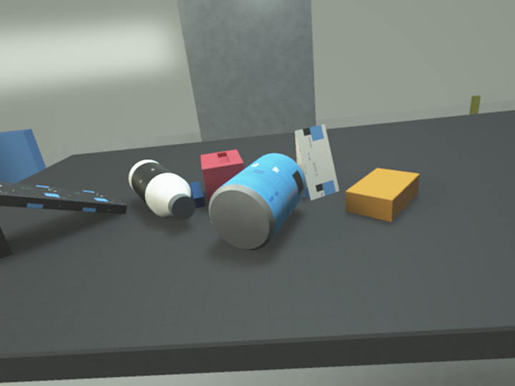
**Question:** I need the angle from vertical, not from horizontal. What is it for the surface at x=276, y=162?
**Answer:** ~71°

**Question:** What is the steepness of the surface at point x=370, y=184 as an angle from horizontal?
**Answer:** ~0°

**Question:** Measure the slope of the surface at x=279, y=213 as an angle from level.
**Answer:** ~86°

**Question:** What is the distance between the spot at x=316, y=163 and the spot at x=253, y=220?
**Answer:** ~0.163 meters

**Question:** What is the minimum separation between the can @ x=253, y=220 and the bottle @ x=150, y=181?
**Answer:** ~0.045 meters

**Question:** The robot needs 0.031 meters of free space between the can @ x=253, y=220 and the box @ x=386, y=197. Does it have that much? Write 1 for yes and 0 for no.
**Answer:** 1

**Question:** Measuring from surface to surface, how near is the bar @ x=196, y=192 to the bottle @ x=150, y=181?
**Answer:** ~0.005 meters

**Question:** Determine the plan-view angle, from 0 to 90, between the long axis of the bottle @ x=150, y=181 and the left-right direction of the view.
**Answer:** ~57°

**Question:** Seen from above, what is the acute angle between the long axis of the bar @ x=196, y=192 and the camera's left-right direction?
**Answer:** ~75°

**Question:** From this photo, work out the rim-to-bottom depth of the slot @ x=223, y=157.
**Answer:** ~0.007 meters

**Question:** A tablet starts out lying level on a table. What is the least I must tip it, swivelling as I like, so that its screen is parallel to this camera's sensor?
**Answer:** ~67°

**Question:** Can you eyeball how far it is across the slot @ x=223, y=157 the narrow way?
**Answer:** ~0.014 meters

